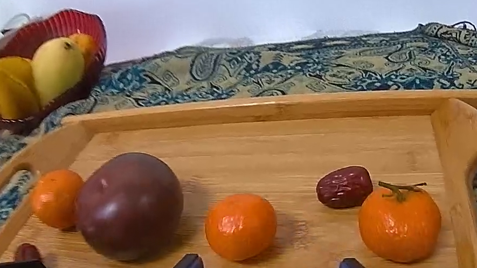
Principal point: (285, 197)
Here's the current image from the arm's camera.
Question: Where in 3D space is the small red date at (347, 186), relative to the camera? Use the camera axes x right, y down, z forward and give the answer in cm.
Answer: [4.0, 1.0, 21.5]

